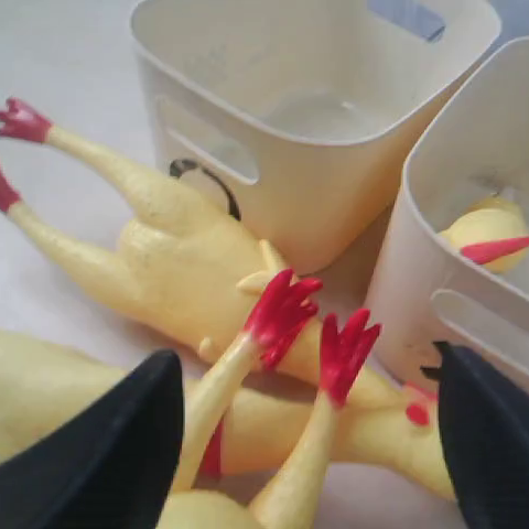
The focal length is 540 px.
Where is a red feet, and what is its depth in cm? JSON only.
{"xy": [21, 120], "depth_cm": 32.3}
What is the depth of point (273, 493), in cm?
23.5
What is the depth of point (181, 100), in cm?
30.7
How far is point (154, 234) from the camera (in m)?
0.311
